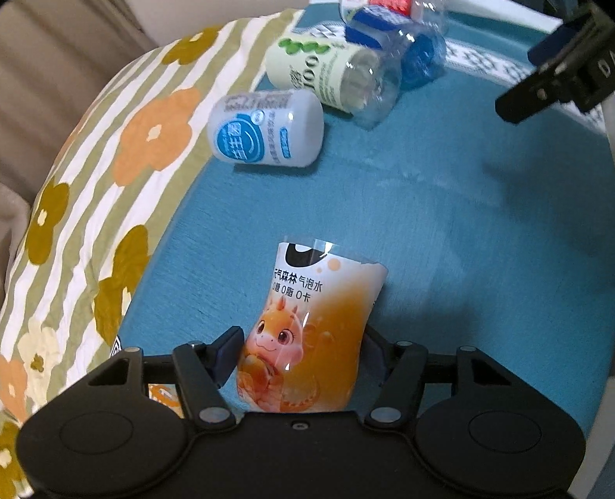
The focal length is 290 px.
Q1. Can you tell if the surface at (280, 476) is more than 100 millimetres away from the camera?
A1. no

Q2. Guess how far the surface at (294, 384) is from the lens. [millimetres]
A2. around 108 millimetres

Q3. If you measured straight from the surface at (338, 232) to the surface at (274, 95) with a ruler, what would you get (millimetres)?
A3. around 110 millimetres

